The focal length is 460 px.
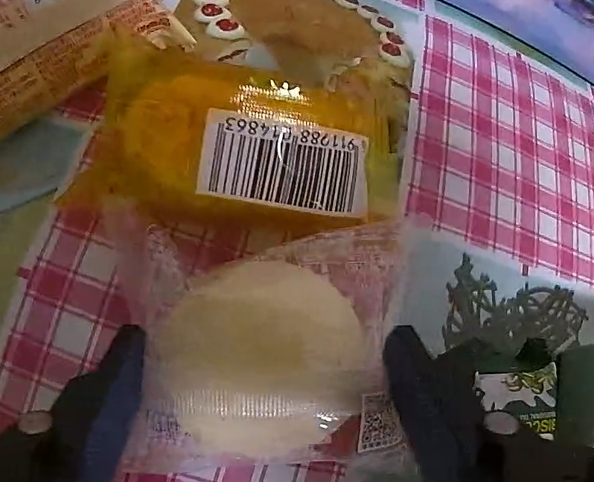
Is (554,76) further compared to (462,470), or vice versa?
(554,76)

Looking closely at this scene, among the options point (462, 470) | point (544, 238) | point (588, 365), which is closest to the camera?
point (462, 470)

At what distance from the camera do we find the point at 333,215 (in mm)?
131

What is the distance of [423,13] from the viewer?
21.5cm

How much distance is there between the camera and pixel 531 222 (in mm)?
187

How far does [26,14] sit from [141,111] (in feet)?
0.213

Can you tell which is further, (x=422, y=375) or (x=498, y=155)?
(x=498, y=155)

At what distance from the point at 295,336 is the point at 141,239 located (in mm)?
50

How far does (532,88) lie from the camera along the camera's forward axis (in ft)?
0.706

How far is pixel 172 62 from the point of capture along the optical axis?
0.398 feet

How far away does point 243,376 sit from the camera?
0.375 ft

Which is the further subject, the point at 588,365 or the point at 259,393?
the point at 588,365

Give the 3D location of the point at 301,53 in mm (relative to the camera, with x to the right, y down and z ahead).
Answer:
(3, -82, 187)

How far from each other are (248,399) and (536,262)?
139 millimetres

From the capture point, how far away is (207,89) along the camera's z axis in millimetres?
116

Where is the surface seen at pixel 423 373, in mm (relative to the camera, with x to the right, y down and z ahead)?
(29, 30, 97)

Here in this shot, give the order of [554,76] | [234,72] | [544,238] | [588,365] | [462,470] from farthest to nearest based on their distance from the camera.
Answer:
1. [554,76]
2. [544,238]
3. [588,365]
4. [234,72]
5. [462,470]

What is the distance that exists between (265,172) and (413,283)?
7.6 cm

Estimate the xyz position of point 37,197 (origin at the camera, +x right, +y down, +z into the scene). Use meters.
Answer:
(-0.093, -0.015, 0.145)

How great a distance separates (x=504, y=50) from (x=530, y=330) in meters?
0.153

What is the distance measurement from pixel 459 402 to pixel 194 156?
89mm

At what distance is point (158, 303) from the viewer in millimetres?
118

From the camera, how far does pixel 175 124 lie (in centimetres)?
11.6
